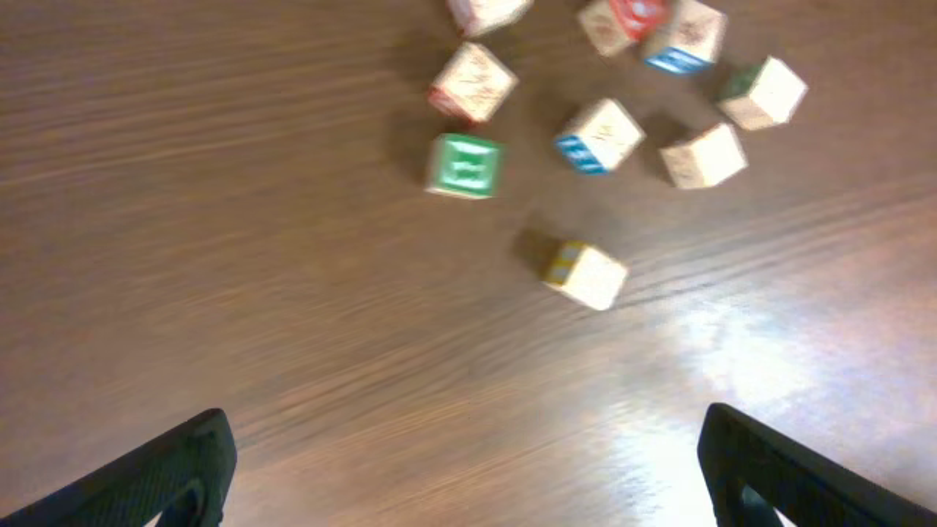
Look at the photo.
Q1. What vertical correction in the tool frame aligns the tool tip with the green-edged block located at (466, 155) in cm?
A1. up: 1.3

Q2. If the gripper moves 30cm in the direction it points, is it still short of the green-edged block located at (466, 155), or not?
A2. No

